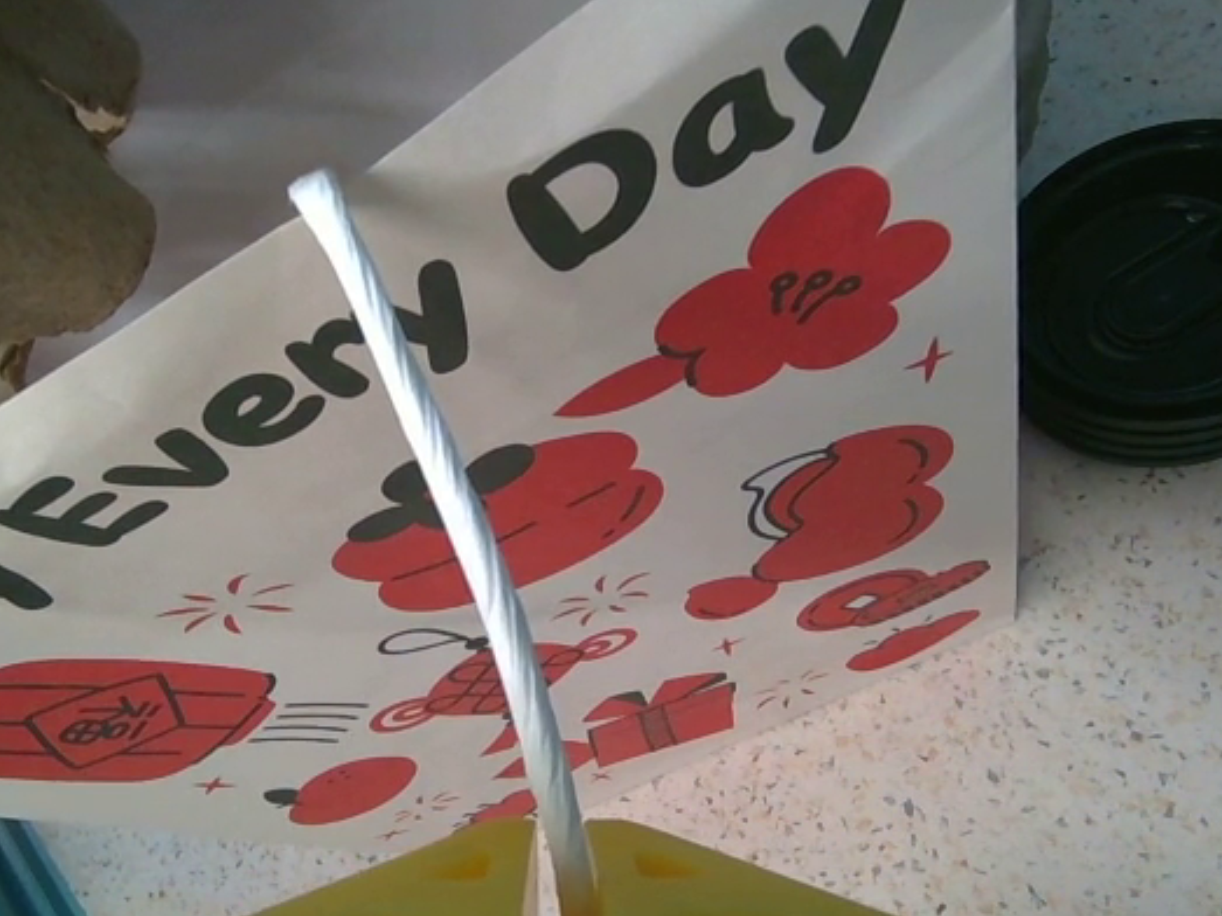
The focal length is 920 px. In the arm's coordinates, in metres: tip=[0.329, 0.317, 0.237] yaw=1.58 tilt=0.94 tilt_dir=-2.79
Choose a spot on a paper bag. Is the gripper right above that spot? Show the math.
Paper bag: pixel (730, 375)
Going straight down, the gripper lands at: (859, 893)
Error right in the picture ≈ 0.017 m (as if seen from straight overhead; perspective puts the point's pixel left of the landing spot)
Error up in the picture ≈ 0.069 m
Picture right, in the arm's axes = (cos(yaw), sin(yaw)) = (cos(1.58), sin(1.58)) = (-0.009, 1.000)
Picture up, in the arm's axes = (-sin(yaw), cos(yaw)) = (-1.000, -0.009)
Move = error right · picture right + error up · picture up = 0.017 · (-0.009, 1.000) + 0.069 · (-1.000, -0.009) = (-0.069, 0.016) m
Target = tip + move = (0.329, 0.317) + (-0.069, 0.016) = (0.260, 0.333) m
Length of the move = √((-0.069)² + 0.016²) = 0.071 m
Lined up (within 0.02 m)? 0.071 ≥ 0.02, so no
